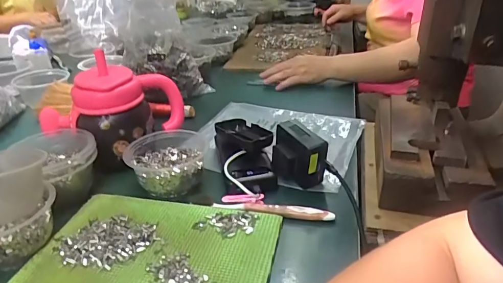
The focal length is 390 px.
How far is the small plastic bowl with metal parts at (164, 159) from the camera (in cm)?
55.6
